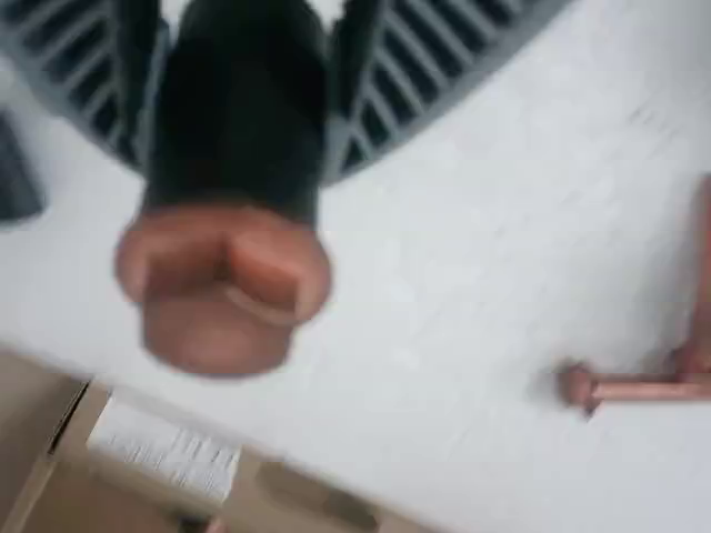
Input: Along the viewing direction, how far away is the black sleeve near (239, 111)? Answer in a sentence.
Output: The black sleeve near (239, 111) is at a depth of 4.2 inches.
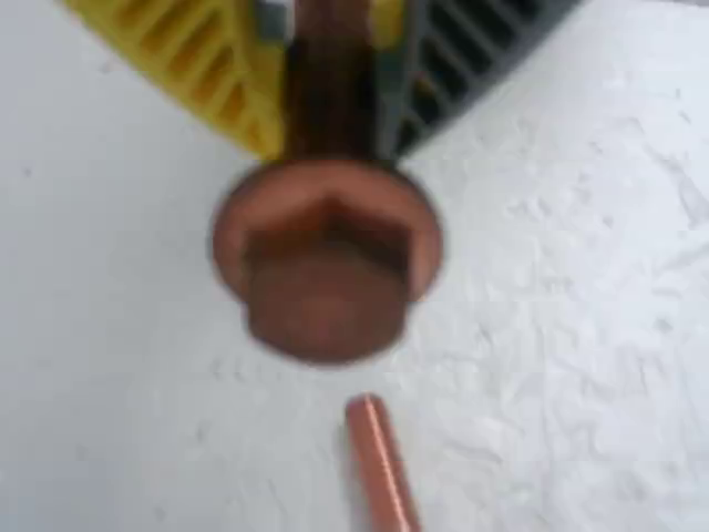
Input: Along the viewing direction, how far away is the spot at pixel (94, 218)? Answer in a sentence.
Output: The spot at pixel (94, 218) is at a depth of 8.7 inches.
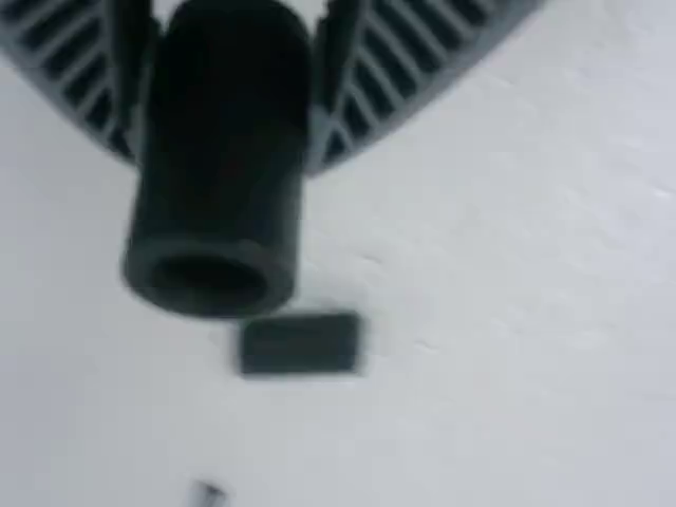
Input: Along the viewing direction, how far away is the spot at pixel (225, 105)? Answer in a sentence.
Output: The spot at pixel (225, 105) is at a depth of 2.6 inches.
